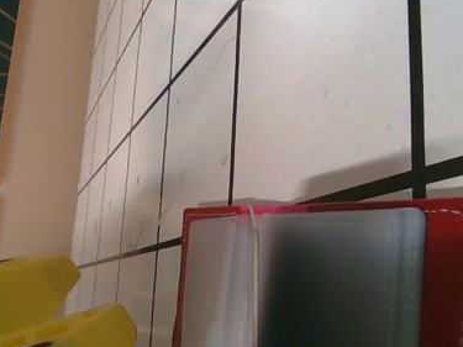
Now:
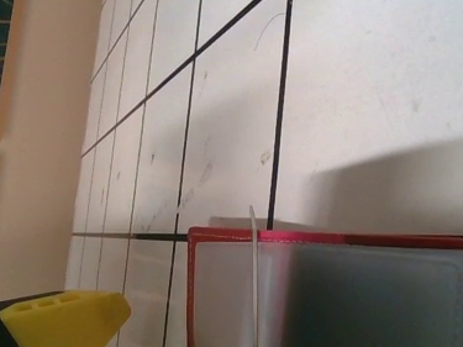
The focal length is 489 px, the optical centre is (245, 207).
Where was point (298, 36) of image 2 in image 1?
[245, 54]
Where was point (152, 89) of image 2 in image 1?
[136, 120]
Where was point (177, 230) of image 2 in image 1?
[159, 240]
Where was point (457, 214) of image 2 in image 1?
[354, 169]
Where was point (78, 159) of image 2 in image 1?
[74, 198]
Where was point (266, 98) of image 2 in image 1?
[224, 109]
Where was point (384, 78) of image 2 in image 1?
[304, 76]
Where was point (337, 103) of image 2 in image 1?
[274, 102]
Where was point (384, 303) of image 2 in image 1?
[304, 246]
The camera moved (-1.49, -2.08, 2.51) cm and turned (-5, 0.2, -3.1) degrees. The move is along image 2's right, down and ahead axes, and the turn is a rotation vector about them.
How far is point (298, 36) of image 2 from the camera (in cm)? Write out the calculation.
Match in image 1: (245, 54)
Lens distortion: small
With the camera's turn undone = (245, 54) rotated by (5, -0.2, 3.1) degrees = (253, 6)
Disparity in x = 253 - 298 = -45 px
Pixels from centre = 253 - 245 = 8 px
Depth = (focal length · move right - pixels from centre · move ahead) / disparity = (489 · (-1.49) - 8 · 2.51) / (-45) = (-728.61 - 20.08) / (-45) = -748.69 / (-45) = 16.6 cm
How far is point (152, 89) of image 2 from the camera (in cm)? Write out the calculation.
Match in image 1: (136, 120)
Lens distortion: small
With the camera's turn undone = (136, 120) rotated by (5, -0.2, 3.1) degrees = (138, 69)
Disparity in y = 69 - 89 = -20 px
Pixels from centre = 69 - 207 = -138 px
Depth = (focal length · move down - pixels from centre · move ahead) / disparity = (489 · (-2.08) - (-138) · 2.51) / (-20) = (-1017.12 - (-346.38)) / (-20) = -670.74 / (-20) = 33.5 cm
